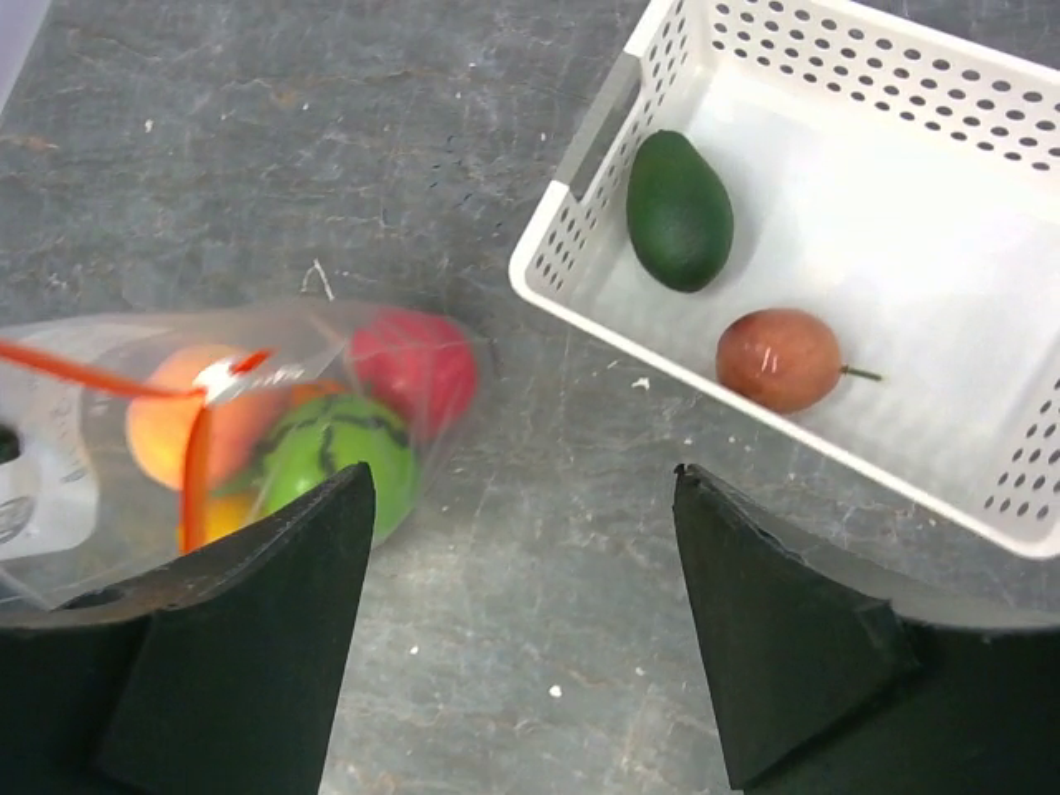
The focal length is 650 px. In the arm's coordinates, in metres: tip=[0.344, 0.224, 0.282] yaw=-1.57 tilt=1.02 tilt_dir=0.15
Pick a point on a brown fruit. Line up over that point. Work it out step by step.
Brown fruit: pixel (779, 355)
Where the gripper would land: (624, 474)
Error right in the picture ~ 0.087 m
Error up in the picture ~ 0.063 m
Picture right, in the arm's axes = (cos(yaw), sin(yaw)) = (cos(-1.57), sin(-1.57)) = (0.001, -1.000)
Picture up, in the arm's axes = (-sin(yaw), cos(yaw)) = (1.000, 0.001)
Move = error right * picture right + error up * picture up = 0.087 * (0.001, -1.000) + 0.063 * (1.000, 0.001) = (0.063, -0.087) m
New position = tip + move = (0.344, 0.224) + (0.063, -0.087) = (0.407, 0.137) m
Length of the move = sqrt(0.063**2 + (-0.087)**2) = 0.107 m
Lined up before the move (within 0.02 m)? 0.107 >= 0.02, so no
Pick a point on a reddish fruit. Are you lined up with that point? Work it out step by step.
Reddish fruit: pixel (414, 363)
Where the gripper would land: (624, 474)
Error right in the picture ~ -0.116 m
Error up in the picture ~ 0.065 m
Picture right, in the arm's axes = (cos(yaw), sin(yaw)) = (cos(-1.57), sin(-1.57)) = (0.001, -1.000)
Picture up, in the arm's axes = (-sin(yaw), cos(yaw)) = (1.000, 0.001)
Move = error right * picture right + error up * picture up = -0.116 * (0.001, -1.000) + 0.065 * (1.000, 0.001) = (0.065, 0.116) m
New position = tip + move = (0.344, 0.224) + (0.065, 0.116) = (0.409, 0.340) m
Length of the move = sqrt(0.065**2 + 0.116**2) = 0.133 m
Lined up (within 0.02 m)? 0.133 >= 0.02, so no
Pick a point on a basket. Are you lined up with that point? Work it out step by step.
Basket: pixel (881, 148)
Where the gripper would land: (624, 474)
Error right in the picture ~ 0.159 m
Error up in the picture ~ 0.197 m
Picture right, in the arm's axes = (cos(yaw), sin(yaw)) = (cos(-1.57), sin(-1.57)) = (0.001, -1.000)
Picture up, in the arm's axes = (-sin(yaw), cos(yaw)) = (1.000, 0.001)
Move = error right * picture right + error up * picture up = 0.159 * (0.001, -1.000) + 0.197 * (1.000, 0.001) = (0.197, -0.159) m
New position = tip + move = (0.344, 0.224) + (0.197, -0.159) = (0.541, 0.065) m
Length of the move = sqrt(0.197**2 + (-0.159)**2) = 0.253 m
Lined up (within 0.02 m)? 0.253 >= 0.02, so no
